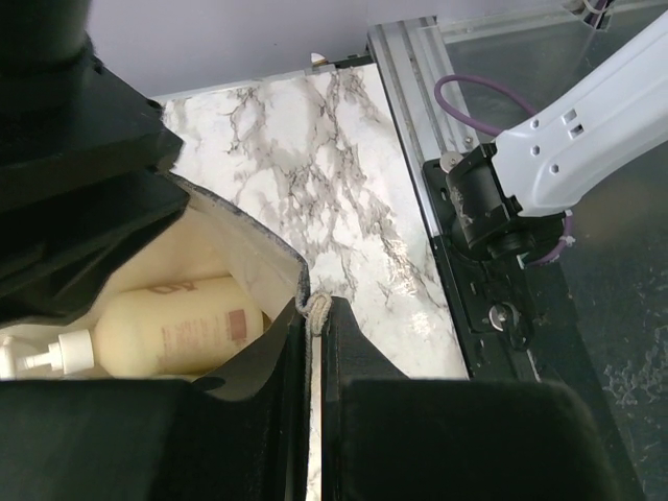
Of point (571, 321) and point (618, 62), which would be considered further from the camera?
point (571, 321)

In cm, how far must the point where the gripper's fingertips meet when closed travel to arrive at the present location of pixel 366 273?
29.4

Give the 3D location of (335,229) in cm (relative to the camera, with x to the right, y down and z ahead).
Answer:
(-0.3, -3.0, 45.5)

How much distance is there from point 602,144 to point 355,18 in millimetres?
385

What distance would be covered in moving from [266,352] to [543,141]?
25.2 centimetres

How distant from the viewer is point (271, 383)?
0.074 m

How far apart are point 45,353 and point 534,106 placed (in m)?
0.562

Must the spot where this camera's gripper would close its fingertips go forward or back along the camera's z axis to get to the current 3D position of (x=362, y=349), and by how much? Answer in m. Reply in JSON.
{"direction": "back", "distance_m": 0.054}

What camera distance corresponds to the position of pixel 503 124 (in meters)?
0.492

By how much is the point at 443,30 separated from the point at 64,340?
0.546m

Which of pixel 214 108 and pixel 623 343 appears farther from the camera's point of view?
pixel 214 108

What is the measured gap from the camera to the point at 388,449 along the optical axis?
3.1cm

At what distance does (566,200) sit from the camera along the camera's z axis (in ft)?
0.947

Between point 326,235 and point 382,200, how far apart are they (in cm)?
7.6

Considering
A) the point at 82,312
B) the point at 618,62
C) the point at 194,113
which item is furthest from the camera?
the point at 194,113

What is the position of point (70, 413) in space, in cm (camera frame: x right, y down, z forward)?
(-2.1, 1.3, 3.2)

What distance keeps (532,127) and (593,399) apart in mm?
286

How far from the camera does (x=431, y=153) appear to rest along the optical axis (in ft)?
1.585

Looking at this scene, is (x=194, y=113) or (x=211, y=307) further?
(x=194, y=113)

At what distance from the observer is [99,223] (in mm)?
101

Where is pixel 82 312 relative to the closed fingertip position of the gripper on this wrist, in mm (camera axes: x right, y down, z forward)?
(-91, 3, 6)

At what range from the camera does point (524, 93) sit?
50.4cm

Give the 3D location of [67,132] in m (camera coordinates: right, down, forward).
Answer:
(-0.055, -0.025, 0.082)

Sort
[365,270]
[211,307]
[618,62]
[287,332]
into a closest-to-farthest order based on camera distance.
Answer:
1. [287,332]
2. [618,62]
3. [211,307]
4. [365,270]

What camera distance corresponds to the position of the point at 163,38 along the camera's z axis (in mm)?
471

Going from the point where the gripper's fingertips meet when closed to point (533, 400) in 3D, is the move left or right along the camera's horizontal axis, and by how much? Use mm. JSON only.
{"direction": "right", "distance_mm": 23}

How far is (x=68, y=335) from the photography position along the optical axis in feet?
1.005
